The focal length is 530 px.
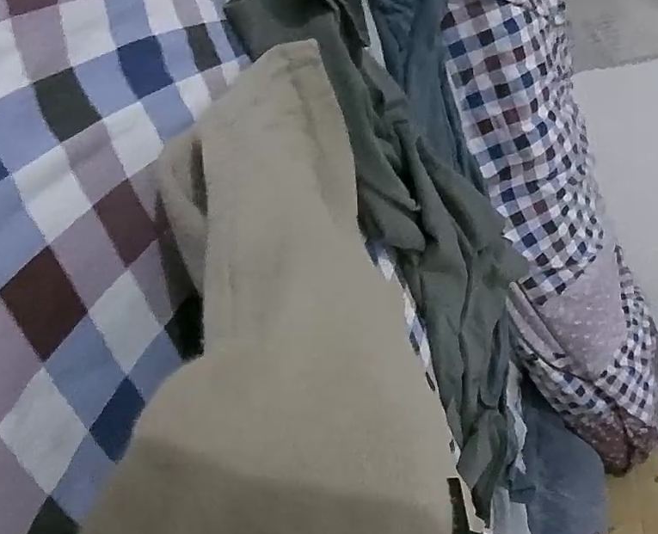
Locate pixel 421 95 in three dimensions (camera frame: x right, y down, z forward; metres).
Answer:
(0.094, -0.186, 0.544)

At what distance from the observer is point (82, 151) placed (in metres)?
0.161

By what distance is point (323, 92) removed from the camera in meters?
0.324

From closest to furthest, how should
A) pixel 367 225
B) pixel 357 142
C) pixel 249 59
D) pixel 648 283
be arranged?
pixel 249 59, pixel 357 142, pixel 367 225, pixel 648 283

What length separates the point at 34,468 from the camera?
0.390 ft

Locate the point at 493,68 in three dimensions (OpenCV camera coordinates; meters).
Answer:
(0.243, -0.320, 0.763)

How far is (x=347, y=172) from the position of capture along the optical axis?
1.156ft

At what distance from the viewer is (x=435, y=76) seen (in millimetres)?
567

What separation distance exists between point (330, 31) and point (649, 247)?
136.7cm

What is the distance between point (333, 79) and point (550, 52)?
67.3 centimetres

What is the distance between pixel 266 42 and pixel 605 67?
3.745 ft

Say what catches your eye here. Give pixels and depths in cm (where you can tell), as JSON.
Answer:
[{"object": "gingham quilt", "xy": [529, 104], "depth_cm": 79.3}, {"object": "beige garment", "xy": [264, 449]}]

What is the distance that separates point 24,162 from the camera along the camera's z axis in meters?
0.140

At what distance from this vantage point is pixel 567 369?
1054mm

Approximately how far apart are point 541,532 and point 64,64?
1110 mm

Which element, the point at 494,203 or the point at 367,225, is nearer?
the point at 367,225

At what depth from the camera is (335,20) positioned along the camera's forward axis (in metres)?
0.326

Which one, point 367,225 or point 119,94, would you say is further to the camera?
point 367,225
